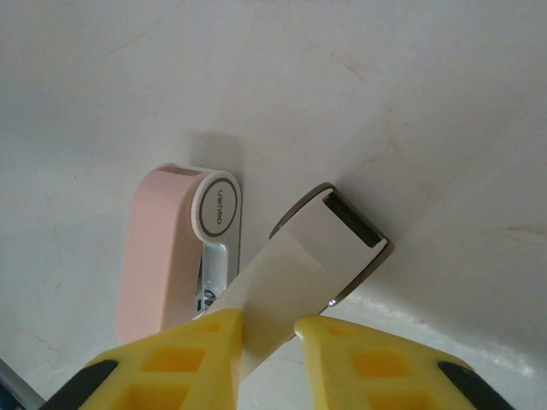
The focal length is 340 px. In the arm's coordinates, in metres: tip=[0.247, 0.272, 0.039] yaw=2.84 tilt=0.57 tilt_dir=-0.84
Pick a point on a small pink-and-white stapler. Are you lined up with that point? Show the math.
Small pink-and-white stapler: at (162, 255)
Spot straight below the gripper: (276, 325)
Offset right in the image ≈ -0.039 m
Offset up in the image ≈ 0.015 m
Image right, in the arm's axes = (cos(yaw), sin(yaw)) = (cos(2.84), sin(2.84)) = (-0.955, 0.297)
Image up, in the arm's axes = (-sin(yaw), cos(yaw)) = (-0.297, -0.955)
Move = offset right × image right + offset up × image up = -0.039 × (-0.955, 0.297) + 0.015 × (-0.297, -0.955) = (0.033, -0.026) m
Goal = tip + move = (0.247, 0.272) + (0.033, -0.026) = (0.280, 0.246) m
Distance to move = √(0.033² + (-0.026)²) = 0.042 m
Lined up (within 0.02 m)? 0.042 ≥ 0.02, so no
